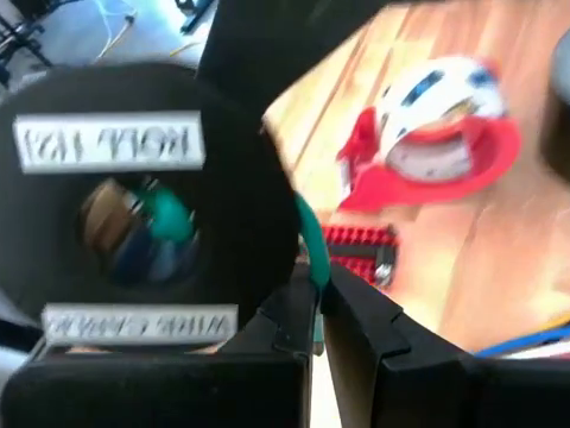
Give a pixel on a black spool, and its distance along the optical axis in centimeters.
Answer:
(126, 220), 6.9 centimeters

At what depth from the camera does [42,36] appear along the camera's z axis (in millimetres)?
3734

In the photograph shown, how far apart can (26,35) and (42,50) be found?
8.80 inches

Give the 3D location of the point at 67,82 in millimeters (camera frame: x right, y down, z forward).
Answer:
(-35, -21, 60)

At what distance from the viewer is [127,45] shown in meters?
2.832

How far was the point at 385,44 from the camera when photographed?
0.421 m

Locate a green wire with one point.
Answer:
[310,245]

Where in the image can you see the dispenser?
(429,125)

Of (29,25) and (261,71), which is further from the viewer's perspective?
(29,25)

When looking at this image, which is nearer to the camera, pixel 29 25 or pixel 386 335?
pixel 386 335

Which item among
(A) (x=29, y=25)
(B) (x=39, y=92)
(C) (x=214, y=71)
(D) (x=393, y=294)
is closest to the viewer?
(B) (x=39, y=92)

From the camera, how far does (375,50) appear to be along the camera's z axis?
42.2cm

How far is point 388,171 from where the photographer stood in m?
0.272

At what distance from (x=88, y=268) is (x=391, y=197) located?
249 mm

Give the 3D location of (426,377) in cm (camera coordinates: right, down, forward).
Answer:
(1.7, 2.0, 4.6)

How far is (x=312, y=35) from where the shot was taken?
88 millimetres

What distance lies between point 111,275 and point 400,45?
419 millimetres

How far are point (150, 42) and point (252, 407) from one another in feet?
10.156

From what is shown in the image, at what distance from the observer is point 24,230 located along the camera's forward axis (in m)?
0.066

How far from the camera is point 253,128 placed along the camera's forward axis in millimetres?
67
